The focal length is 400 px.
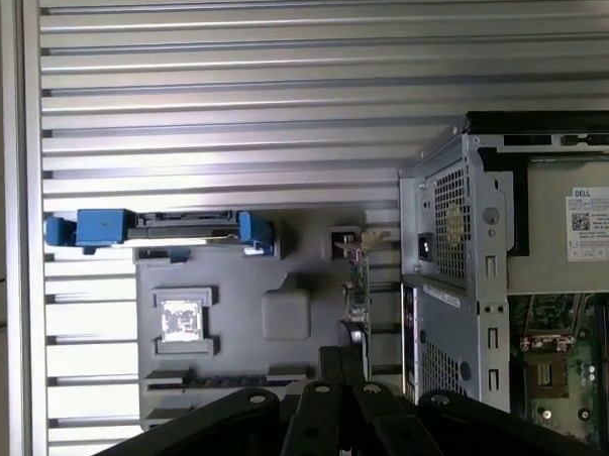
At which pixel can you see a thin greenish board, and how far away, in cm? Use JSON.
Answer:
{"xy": [357, 291], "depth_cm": 30.9}

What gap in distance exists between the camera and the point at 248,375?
36.8 centimetres

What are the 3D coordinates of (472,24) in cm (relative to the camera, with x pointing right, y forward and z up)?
(16.3, 38.7, 19.8)

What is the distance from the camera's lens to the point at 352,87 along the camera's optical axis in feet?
1.266

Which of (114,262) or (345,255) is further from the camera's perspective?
(114,262)

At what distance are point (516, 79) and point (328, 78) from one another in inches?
7.20

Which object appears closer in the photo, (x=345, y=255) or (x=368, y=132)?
(x=345, y=255)

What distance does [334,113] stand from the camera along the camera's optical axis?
1.264ft

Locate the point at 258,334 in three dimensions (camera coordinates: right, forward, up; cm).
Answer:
(-4.3, 37.0, -9.9)

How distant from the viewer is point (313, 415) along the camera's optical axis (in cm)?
9.5

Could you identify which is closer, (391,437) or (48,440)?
(391,437)

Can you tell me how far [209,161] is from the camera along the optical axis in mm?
385

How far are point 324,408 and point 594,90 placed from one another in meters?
0.435

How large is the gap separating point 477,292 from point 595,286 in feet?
0.253

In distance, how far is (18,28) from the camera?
0.392 m

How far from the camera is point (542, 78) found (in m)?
0.384

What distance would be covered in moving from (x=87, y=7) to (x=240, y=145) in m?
0.203

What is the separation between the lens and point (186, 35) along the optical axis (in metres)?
0.390
